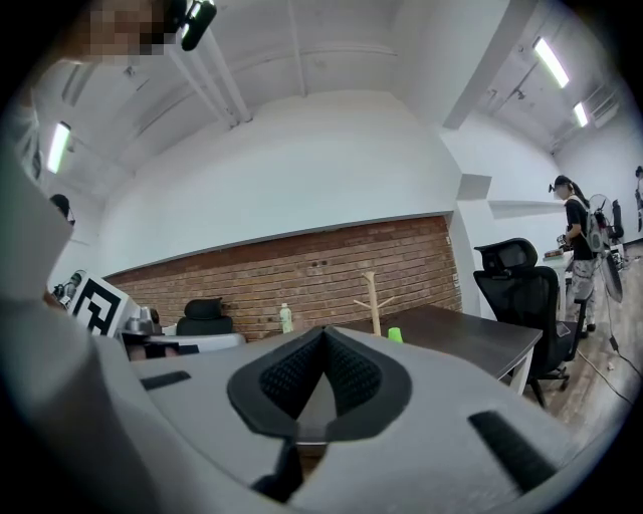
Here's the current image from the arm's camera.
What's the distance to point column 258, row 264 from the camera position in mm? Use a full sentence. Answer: Point column 258, row 264 has a depth from the camera of 1113 millimetres.
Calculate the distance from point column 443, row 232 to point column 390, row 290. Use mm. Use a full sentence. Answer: The estimated distance from point column 390, row 290 to point column 443, row 232 is 685 millimetres.
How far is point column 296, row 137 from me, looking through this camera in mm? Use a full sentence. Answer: Point column 296, row 137 appears at a camera distance of 1135 millimetres.
